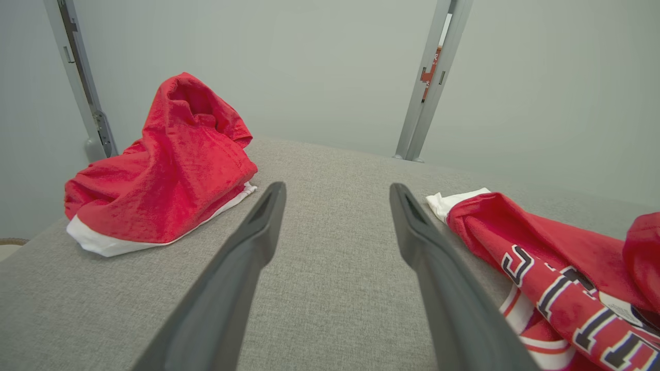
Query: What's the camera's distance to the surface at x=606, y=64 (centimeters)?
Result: about 59.3 cm
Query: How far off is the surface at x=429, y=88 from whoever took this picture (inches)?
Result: about 26.8 in
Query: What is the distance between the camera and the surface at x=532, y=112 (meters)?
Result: about 0.671 m
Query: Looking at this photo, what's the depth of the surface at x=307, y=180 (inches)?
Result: about 13.7 in
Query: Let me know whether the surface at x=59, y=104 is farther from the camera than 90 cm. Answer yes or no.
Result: no
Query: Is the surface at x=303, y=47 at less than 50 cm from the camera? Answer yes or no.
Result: no
